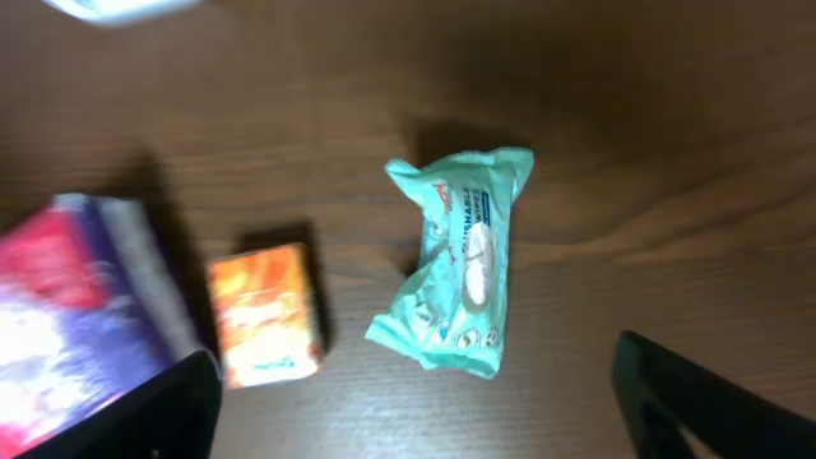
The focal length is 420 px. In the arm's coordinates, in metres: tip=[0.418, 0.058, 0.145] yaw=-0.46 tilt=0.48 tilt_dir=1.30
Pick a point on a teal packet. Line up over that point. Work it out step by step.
Teal packet: pixel (440, 327)
Going straight down, the gripper lands at: (428, 307)
Offset right in the picture ≈ 0.006 m
Offset up in the picture ≈ -0.010 m
Picture right, in the arm's axes = (cos(yaw), sin(yaw)) = (cos(-0.46), sin(-0.46)) = (0.896, -0.444)
Picture up, in the arm's axes = (-sin(yaw), cos(yaw)) = (0.444, 0.896)
Move = offset right × picture right + offset up × picture up = 0.006 × (0.896, -0.444) + (-0.010) × (0.444, 0.896) = (0.001, -0.012) m
Target = tip + move = (0.418, 0.058) + (0.001, -0.012) = (0.419, 0.046) m
Length of the move = √(0.001² + (-0.012)²) = 0.012 m
Lined up before moving (within 0.02 m)? 0.012 < 0.02, so yes
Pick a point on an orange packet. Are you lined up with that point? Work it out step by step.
Orange packet: pixel (259, 281)
Going straight down, the gripper lands at: (428, 307)
Offset right in the picture ≈ -0.092 m
Offset up in the picture ≈ 0.012 m
Picture right, in the arm's axes = (cos(yaw), sin(yaw)) = (cos(-0.46), sin(-0.46)) = (0.896, -0.444)
Picture up, in the arm's axes = (-sin(yaw), cos(yaw)) = (0.444, 0.896)
Move = offset right × picture right + offset up × picture up = -0.092 × (0.896, -0.444) + 0.012 × (0.444, 0.896) = (-0.077, 0.052) m
Target = tip + move = (0.418, 0.058) + (-0.077, 0.052) = (0.341, 0.110) m
Length of the move = √((-0.077)² + 0.052²) = 0.093 m
Lined up (within 0.02 m)? 0.093 ≥ 0.02, so no
